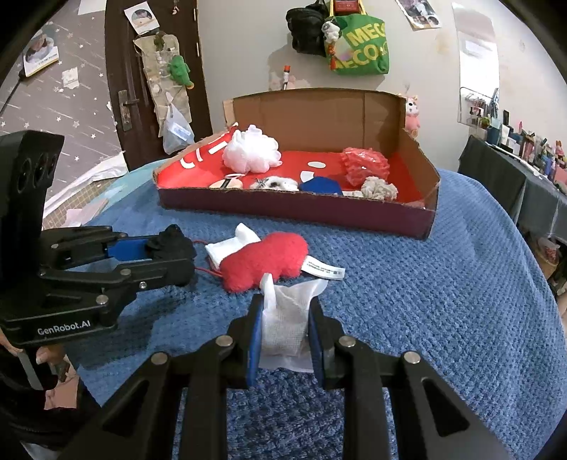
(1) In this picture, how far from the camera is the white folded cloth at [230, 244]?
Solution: Approximately 19.1 cm.
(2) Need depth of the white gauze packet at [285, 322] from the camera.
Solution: Approximately 10.8 cm.
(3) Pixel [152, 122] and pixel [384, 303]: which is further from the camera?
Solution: Pixel [152, 122].
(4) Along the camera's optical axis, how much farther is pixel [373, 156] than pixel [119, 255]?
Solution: Approximately 11.9 cm.
